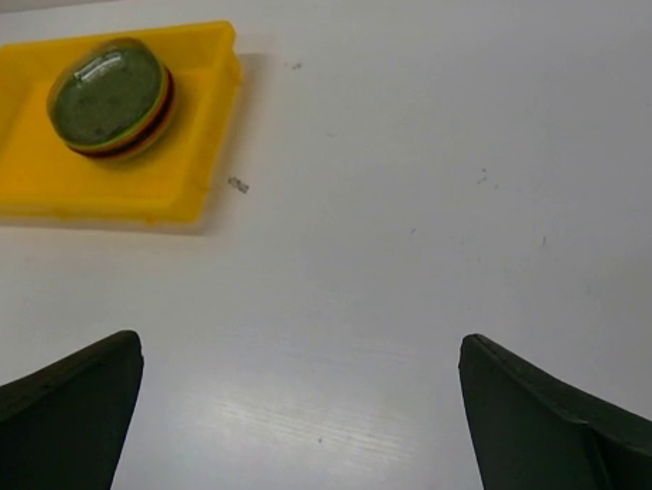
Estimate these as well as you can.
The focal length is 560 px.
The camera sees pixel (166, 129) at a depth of 26.6 in.
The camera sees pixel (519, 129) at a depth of 21.3 in.
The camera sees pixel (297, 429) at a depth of 18.6 in.
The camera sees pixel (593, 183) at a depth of 19.5 in.
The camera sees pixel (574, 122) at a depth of 20.8 in.
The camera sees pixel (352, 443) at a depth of 17.9 in.
